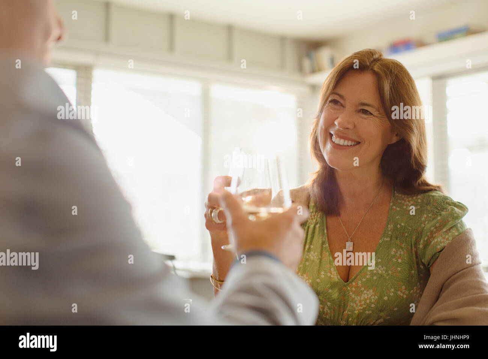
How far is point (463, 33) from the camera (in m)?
3.463
